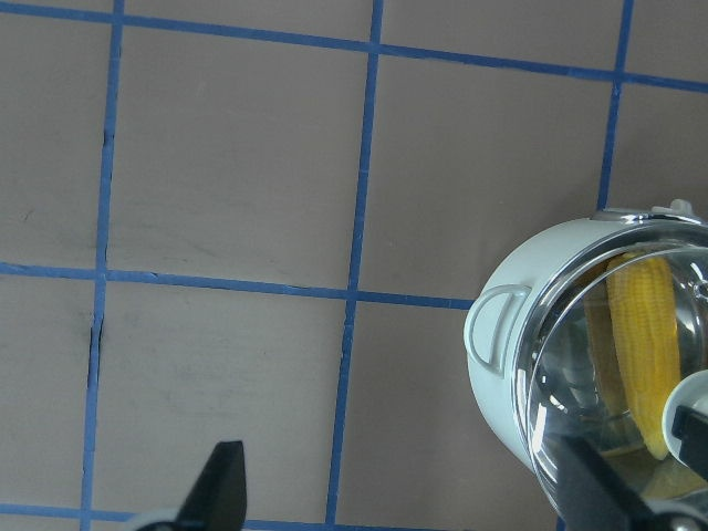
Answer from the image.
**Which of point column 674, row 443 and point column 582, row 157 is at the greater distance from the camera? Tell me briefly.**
Farther: point column 582, row 157

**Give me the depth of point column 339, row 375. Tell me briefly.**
I'd say 20.0 inches.

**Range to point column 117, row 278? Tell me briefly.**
About 19.3 inches.

